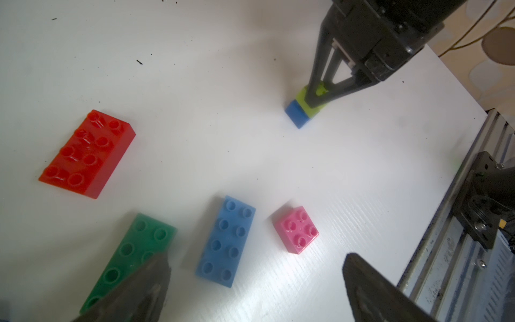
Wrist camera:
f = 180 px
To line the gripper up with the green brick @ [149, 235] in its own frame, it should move 0.08 meters to the left and 0.02 meters down.
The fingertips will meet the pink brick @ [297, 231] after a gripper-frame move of 0.04 meters to the right, 0.05 meters down and 0.07 meters forward.
